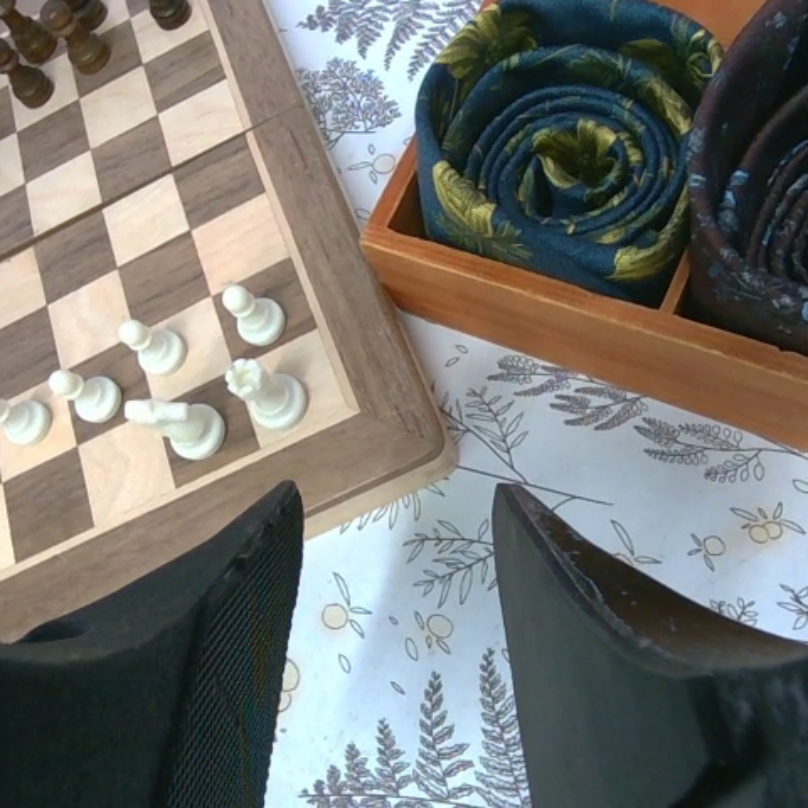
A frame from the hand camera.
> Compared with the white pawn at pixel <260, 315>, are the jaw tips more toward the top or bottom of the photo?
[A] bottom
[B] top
A
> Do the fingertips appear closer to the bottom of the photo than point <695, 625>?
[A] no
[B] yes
A
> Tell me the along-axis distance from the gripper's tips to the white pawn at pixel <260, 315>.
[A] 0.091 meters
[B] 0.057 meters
A
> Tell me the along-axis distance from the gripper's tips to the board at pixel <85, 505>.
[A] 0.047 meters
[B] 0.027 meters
A
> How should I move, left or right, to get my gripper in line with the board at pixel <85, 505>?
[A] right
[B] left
B
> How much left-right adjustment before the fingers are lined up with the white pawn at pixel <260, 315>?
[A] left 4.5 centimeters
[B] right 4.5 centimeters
A
